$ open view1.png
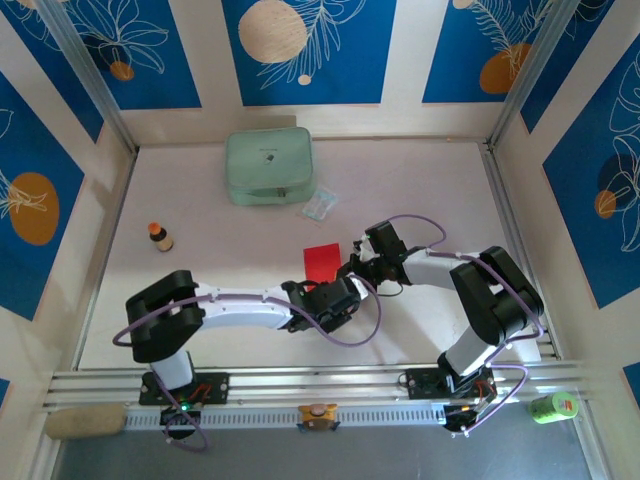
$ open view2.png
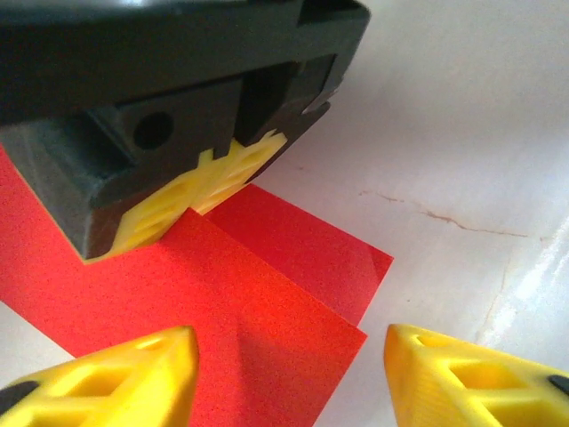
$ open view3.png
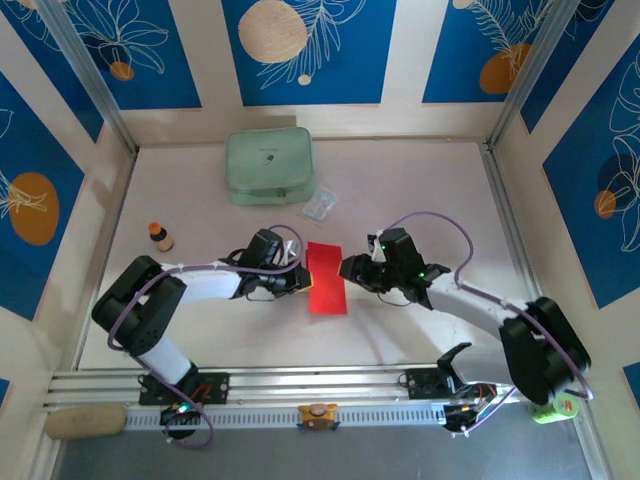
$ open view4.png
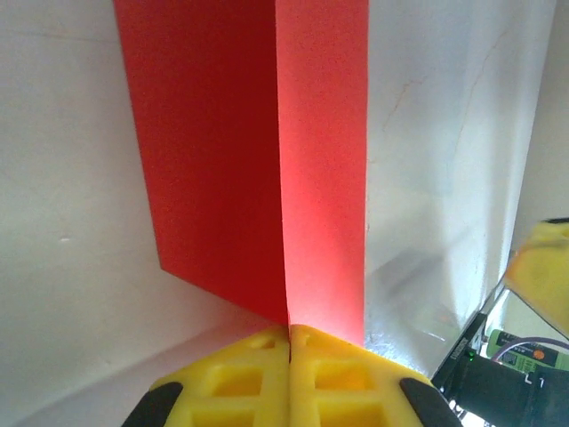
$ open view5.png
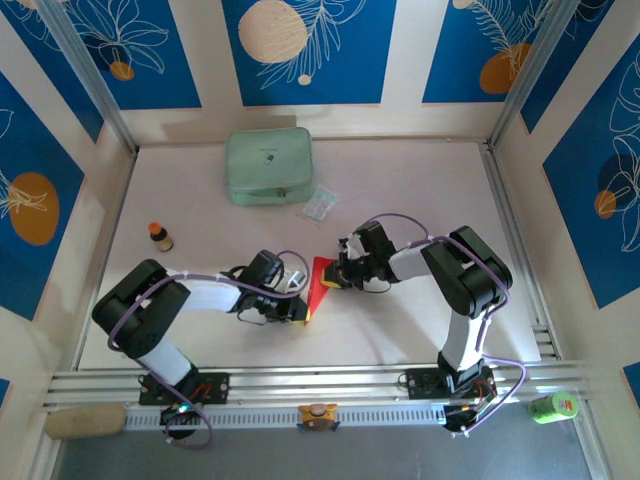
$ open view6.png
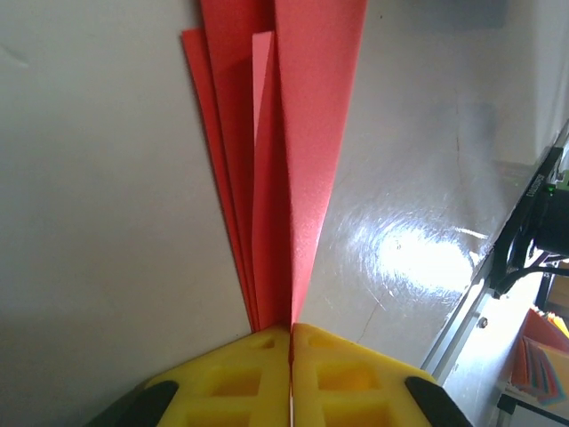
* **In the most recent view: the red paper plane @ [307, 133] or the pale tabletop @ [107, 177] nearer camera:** pale tabletop
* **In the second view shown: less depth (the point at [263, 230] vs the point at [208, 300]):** point at [208, 300]
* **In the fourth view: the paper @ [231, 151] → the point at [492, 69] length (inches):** 12
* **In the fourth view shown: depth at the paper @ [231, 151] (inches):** 3
